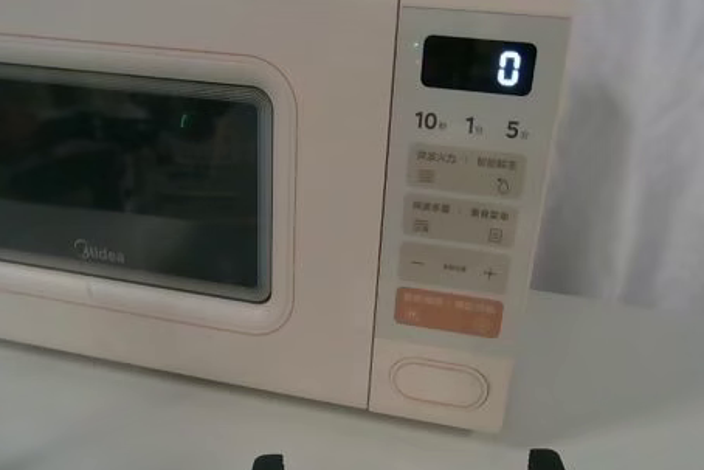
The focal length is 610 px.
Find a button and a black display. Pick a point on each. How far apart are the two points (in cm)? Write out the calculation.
Button: at (428, 380), depth ≈ 35.5 cm
Black display: at (483, 65), depth ≈ 28.7 cm
Difference across the image ≈ 16.2 cm
Depth difference = 35.5 - 28.7 = 6.8 cm
Straight-line distance = sqrt(difference across the image^2 + depth difference^2) = sqrt(16.2^2 + 6.8^2) = 17.6 cm
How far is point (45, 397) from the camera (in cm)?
37.9
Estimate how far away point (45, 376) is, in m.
0.40
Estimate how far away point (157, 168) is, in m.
0.35
